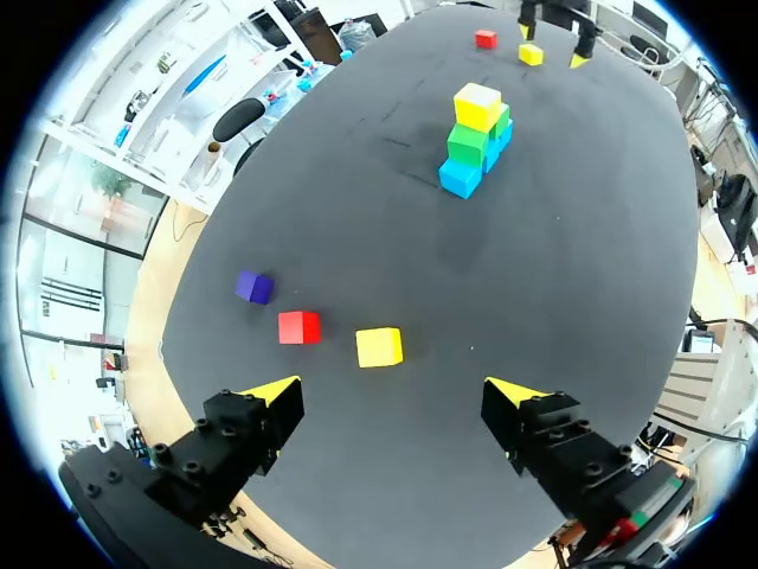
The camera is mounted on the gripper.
If you removed whichever of the red cube at x=299, y=326 or the green cube at x=467, y=142 is further right in the image, which would remain? the red cube
Suppose someone mistakenly exchanged the positions of the purple cube at x=254, y=287 and the yellow cube at x=380, y=346. Would the purple cube at x=254, y=287 end up on the left or right of the yellow cube at x=380, y=346 from this camera's view? right
If this photo were flipped top-to-bottom, on which side of centre would the purple cube at x=254, y=287 be: left or right? left
If the photo is cropped starting at the upper edge, would the green cube at x=467, y=142 be removed before the red cube at x=299, y=326? yes
